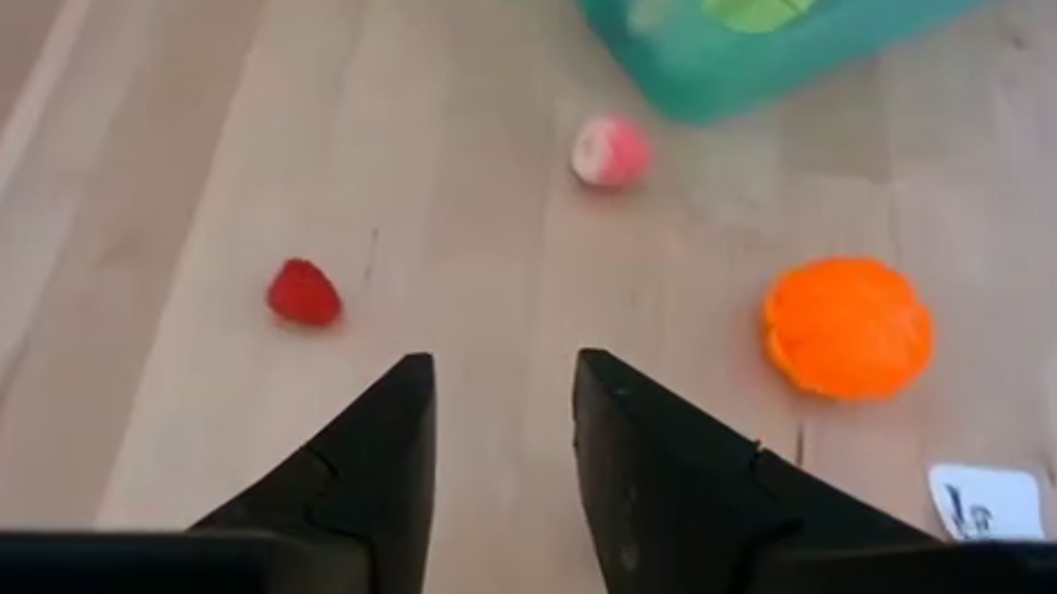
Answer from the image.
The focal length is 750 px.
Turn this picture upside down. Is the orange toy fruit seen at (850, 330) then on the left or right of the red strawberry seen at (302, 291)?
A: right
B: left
B: left
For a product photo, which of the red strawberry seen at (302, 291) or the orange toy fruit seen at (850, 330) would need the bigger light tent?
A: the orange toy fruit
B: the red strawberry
A: the orange toy fruit
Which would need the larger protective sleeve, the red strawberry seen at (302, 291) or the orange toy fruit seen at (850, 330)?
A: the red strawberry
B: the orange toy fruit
B: the orange toy fruit
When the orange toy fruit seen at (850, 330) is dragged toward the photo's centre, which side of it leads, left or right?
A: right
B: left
B: left
